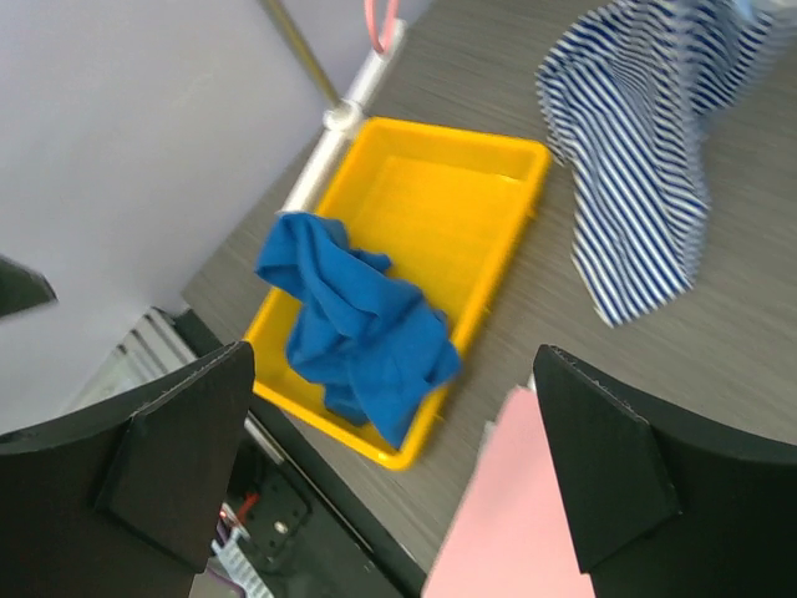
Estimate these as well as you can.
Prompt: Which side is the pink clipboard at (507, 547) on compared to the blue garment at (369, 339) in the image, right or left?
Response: Right.

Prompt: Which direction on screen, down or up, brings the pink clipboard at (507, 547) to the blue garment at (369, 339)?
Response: Up.

